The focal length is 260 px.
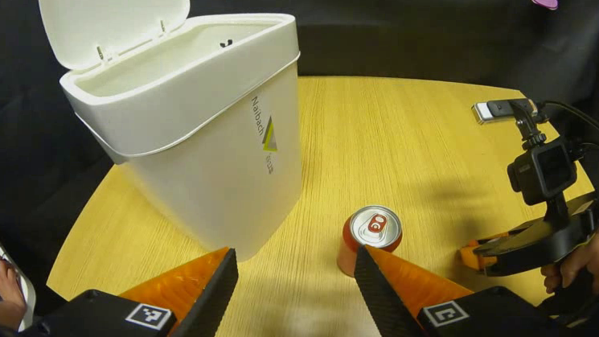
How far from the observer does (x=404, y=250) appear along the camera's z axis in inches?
11.85

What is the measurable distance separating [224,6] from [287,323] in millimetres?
658

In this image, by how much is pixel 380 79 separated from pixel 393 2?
23.4 cm

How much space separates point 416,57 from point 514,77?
1.069 feet

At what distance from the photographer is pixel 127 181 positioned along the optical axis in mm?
421

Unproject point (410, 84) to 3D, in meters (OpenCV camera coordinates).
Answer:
(0.283, -0.236, 0.576)

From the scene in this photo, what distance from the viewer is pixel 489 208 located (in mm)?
315

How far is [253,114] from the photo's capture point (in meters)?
0.21

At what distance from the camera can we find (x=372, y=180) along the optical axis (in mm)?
389

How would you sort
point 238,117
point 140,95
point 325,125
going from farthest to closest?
point 325,125
point 238,117
point 140,95

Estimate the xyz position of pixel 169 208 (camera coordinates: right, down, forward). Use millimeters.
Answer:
(-115, 42, 205)

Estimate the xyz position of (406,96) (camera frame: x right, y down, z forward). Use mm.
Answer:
(252, -189, 543)

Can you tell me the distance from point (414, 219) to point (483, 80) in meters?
0.52

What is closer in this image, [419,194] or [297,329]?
[297,329]

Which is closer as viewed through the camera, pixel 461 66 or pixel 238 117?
pixel 238 117

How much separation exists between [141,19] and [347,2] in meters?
0.41

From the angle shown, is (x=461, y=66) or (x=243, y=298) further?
(x=461, y=66)

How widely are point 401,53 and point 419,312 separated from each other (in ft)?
1.97

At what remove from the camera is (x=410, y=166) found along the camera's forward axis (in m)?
0.40

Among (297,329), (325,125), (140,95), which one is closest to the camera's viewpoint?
(140,95)

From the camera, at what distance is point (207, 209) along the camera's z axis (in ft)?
0.70

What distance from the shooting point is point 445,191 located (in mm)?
356

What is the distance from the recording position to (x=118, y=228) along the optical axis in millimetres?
346
